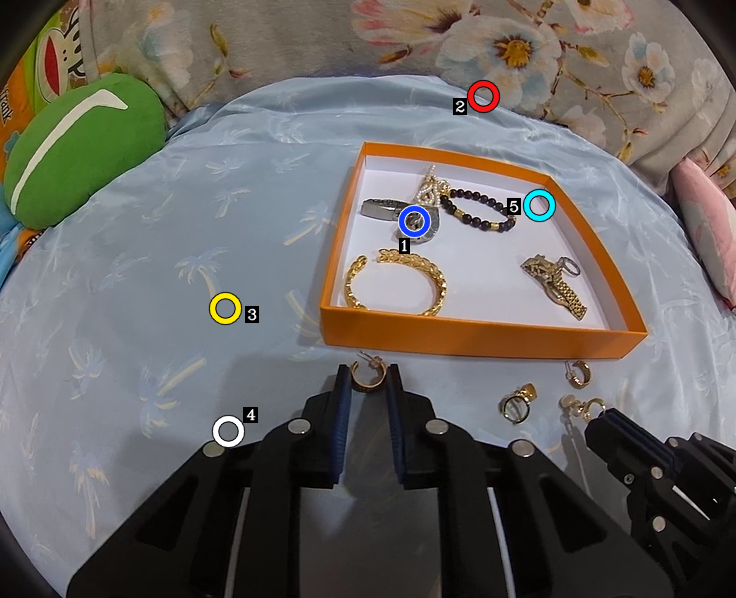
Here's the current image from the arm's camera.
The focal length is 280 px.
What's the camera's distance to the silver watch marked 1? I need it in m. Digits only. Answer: 0.185
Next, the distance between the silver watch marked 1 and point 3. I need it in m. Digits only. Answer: 0.133
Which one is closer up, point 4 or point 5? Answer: point 4
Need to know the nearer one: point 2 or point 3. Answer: point 3
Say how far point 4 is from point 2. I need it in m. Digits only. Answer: 0.551
